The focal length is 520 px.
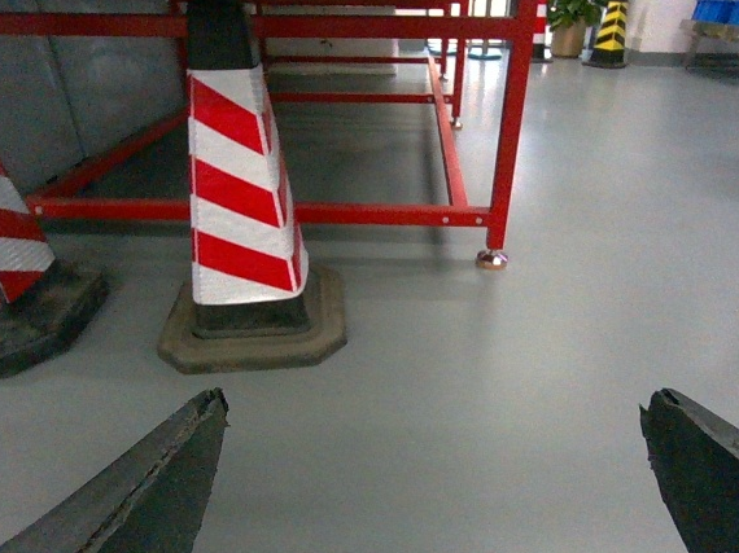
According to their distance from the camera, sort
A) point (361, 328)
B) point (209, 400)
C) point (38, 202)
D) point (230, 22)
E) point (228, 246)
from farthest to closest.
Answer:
point (38, 202) → point (361, 328) → point (228, 246) → point (230, 22) → point (209, 400)

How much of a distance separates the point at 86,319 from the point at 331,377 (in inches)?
22.17

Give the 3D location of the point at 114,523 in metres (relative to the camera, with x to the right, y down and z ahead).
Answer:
(-0.034, 0.034, 0.070)

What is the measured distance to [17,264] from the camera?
3.378ft

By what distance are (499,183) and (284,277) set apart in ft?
1.888

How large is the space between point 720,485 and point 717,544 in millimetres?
10

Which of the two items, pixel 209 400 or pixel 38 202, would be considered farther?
pixel 38 202

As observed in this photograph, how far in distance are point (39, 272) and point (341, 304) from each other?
63.0 centimetres

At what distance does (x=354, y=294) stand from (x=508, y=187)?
45.2 cm

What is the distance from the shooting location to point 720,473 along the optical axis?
0.076 metres

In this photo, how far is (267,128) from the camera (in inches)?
36.29

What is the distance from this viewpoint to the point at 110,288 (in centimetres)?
126.6

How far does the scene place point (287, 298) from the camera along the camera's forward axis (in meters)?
1.017

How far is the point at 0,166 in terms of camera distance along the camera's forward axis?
40.57 inches

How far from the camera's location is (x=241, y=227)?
952mm

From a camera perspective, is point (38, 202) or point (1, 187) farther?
point (38, 202)

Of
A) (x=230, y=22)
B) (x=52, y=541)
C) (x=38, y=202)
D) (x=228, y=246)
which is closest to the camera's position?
(x=52, y=541)

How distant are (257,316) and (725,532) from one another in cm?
98.8

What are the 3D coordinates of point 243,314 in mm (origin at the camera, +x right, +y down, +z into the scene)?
(-246, 74, 1018)

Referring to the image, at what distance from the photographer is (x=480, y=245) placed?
1.459 meters

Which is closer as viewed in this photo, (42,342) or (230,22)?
(230,22)

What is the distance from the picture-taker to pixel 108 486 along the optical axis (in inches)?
2.95

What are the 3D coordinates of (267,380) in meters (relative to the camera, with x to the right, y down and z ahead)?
(-0.190, 0.195, 0.971)
